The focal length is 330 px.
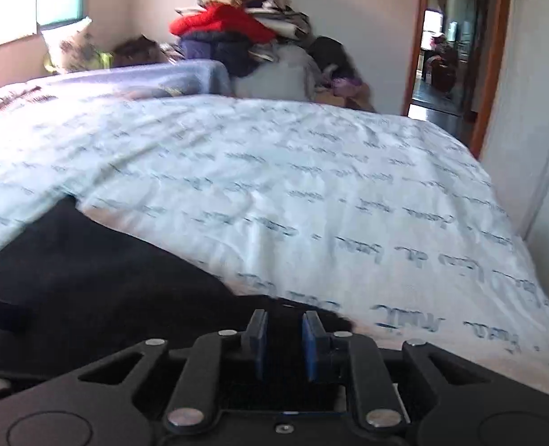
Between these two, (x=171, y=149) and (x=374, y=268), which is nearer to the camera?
(x=374, y=268)

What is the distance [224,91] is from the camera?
119.8cm

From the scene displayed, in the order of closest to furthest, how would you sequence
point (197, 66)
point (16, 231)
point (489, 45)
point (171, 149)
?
point (16, 231) → point (171, 149) → point (197, 66) → point (489, 45)

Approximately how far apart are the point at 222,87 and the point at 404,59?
5.312 feet

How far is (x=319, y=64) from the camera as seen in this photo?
2104mm

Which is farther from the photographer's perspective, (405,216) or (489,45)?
(489,45)

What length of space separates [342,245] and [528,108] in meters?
1.010

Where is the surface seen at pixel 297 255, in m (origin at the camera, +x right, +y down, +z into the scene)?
(0.016, 0.023, 0.230)

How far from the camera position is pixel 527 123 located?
795 millimetres

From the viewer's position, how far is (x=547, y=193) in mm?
595

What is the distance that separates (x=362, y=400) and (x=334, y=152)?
0.377 meters

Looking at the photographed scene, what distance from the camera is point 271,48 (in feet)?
6.662

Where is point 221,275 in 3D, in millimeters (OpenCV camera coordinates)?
(-35, 34, 214)

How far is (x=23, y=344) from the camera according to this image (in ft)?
0.435

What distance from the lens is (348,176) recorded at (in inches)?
13.48

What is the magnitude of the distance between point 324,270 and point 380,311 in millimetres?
50

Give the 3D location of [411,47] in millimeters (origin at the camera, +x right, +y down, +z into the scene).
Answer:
(979, -1305, 2042)

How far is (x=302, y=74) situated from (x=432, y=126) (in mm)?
1630

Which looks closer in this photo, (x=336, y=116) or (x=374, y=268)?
(x=374, y=268)

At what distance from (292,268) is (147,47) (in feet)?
10.298

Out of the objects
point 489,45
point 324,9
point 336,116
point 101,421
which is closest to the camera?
point 101,421

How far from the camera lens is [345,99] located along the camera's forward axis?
6.979 feet

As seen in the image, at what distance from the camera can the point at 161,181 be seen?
0.341 m
